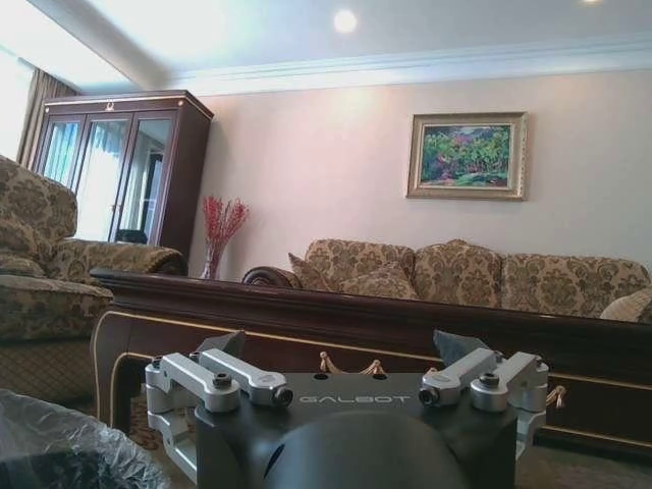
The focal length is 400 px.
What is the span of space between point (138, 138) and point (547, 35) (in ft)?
10.59

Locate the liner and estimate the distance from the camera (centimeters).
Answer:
(51,449), 48.9 centimeters

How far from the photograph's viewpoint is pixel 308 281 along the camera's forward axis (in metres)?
2.27

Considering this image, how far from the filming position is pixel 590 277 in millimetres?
2250

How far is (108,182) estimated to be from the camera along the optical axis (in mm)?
3396

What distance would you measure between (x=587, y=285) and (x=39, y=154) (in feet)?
14.59

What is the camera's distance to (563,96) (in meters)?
2.78

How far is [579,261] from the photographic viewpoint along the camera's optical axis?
230.7 centimetres

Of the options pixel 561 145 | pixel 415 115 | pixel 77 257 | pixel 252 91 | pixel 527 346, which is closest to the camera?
pixel 527 346

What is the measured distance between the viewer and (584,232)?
258.8cm

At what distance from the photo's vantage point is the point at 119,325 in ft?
3.28

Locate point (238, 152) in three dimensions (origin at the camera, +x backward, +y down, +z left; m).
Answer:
(-3.490, -0.829, 0.714)

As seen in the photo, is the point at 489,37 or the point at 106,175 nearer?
the point at 489,37

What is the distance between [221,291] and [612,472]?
1594 mm

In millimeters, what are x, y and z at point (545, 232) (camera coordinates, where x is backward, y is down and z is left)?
(-2658, -96, -1506)

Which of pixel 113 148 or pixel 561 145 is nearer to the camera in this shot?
pixel 561 145

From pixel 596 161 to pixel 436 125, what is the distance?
1.09m

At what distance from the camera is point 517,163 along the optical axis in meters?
2.78
